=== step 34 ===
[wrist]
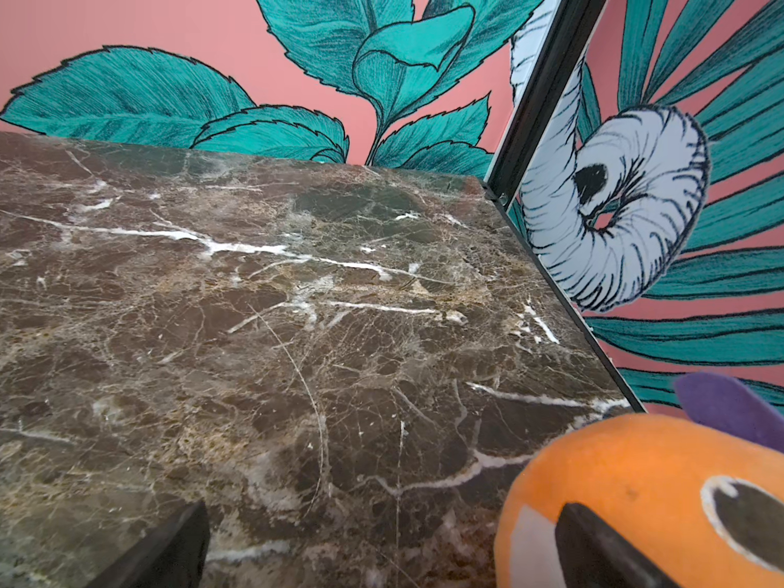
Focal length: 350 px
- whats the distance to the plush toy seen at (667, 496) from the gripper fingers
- 8.6 cm
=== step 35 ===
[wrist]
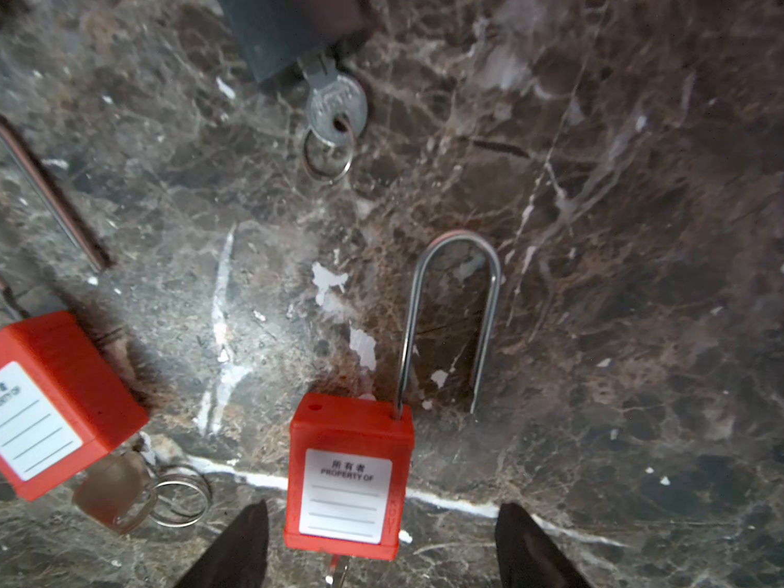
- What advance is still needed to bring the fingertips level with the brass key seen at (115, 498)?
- 2.2 cm
